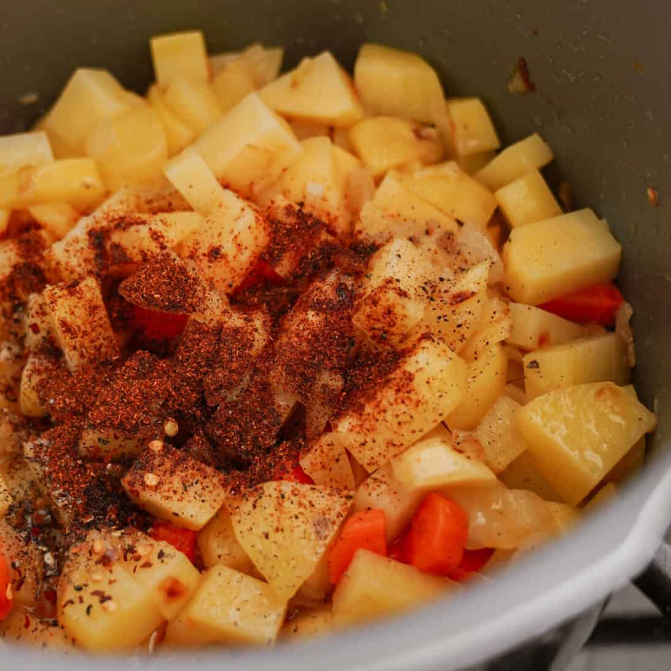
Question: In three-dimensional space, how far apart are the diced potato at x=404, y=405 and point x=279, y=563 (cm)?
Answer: Roughly 4.3 centimetres.

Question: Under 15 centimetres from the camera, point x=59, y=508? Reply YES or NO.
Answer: NO.

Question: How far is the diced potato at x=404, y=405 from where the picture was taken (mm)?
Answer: Roughly 356 millimetres.

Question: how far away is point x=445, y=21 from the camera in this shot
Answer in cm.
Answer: Roughly 40.5 centimetres.

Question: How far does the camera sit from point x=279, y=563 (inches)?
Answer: Roughly 13.2 inches.

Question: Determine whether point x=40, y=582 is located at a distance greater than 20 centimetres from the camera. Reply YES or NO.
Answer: YES.

